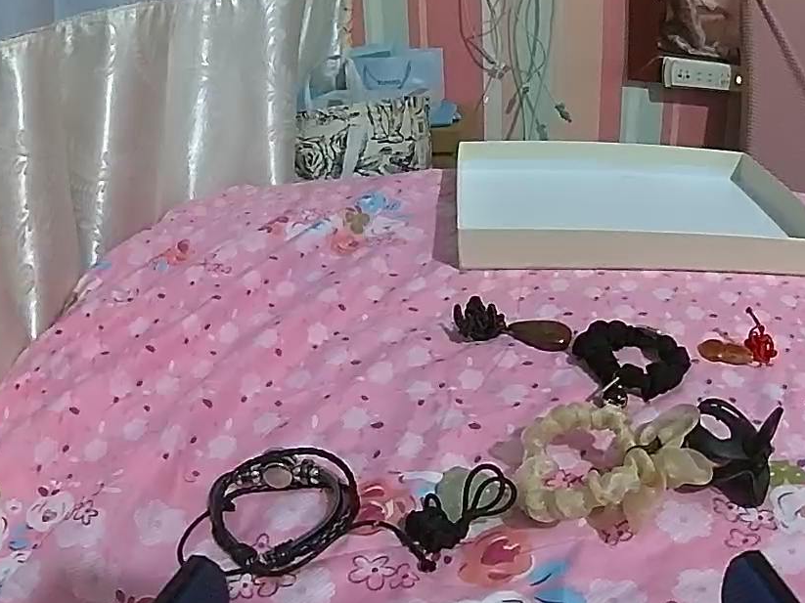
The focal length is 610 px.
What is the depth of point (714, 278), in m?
0.443
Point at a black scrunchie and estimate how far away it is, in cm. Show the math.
Location: (599, 345)
Edges: (571, 348), (682, 379)
Apparent span = √((682 - 571)² + (379 - 348)²) = 115 px
Actual span ≈ 6.7 cm
Distance = focal length · actual span / apparent span = 610 · 6.7 / 115 = 35.5 cm
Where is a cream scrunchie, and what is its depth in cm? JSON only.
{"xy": [653, 463], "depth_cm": 24.2}
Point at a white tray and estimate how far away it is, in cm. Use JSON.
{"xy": [533, 203], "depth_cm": 55.1}
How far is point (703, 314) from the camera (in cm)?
39.9
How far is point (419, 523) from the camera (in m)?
0.251
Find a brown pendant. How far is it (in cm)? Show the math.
Location: (550, 336)
Edges: (511, 335), (573, 335)
Apparent span = 573 - 511 = 62 px
Actual span ≈ 3.9 cm
Distance = focal length · actual span / apparent span = 610 · 3.9 / 62 = 38.4 cm
